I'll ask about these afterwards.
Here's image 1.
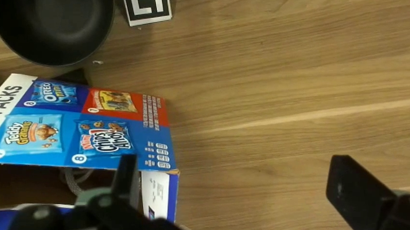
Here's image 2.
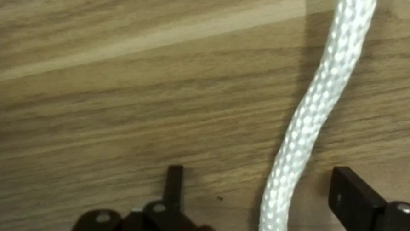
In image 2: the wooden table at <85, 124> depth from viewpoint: 0.154 m
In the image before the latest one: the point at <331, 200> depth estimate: 0.165 m
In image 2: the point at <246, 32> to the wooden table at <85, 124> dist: 0.083 m
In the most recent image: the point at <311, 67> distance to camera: 0.153 m
